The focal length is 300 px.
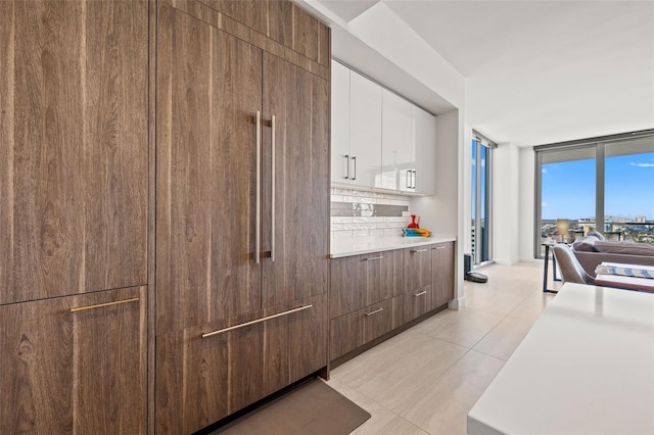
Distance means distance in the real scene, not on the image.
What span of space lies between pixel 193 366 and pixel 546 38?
3784mm

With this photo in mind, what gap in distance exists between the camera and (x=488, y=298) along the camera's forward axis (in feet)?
12.7

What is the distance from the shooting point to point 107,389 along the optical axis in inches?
46.9

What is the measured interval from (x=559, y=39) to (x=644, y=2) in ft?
1.79

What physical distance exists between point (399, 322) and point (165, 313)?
6.46 feet

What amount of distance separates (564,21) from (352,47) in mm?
1859

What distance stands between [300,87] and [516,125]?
497 cm

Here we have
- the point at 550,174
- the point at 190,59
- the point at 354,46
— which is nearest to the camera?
the point at 190,59

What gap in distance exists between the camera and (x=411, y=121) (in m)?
3.26

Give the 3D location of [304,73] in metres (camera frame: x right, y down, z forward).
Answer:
(-0.14, -0.90, 1.86)

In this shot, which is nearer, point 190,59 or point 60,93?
point 60,93

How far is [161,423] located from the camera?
132 centimetres

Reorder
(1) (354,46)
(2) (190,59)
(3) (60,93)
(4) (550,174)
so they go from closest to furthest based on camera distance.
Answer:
(3) (60,93)
(2) (190,59)
(1) (354,46)
(4) (550,174)

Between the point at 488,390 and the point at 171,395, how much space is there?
1.43m

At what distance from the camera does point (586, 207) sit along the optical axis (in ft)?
20.3

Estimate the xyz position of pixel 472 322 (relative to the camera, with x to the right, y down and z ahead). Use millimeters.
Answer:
(1479, 1064, 3025)

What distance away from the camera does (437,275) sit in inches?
124

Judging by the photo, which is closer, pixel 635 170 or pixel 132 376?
pixel 132 376

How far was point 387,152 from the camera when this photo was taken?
2.95 metres

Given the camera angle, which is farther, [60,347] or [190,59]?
[190,59]

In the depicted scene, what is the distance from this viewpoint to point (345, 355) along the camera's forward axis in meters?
2.27

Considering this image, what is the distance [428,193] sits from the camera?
11.7 feet

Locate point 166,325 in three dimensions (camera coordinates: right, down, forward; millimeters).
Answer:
(-718, 481, 1328)
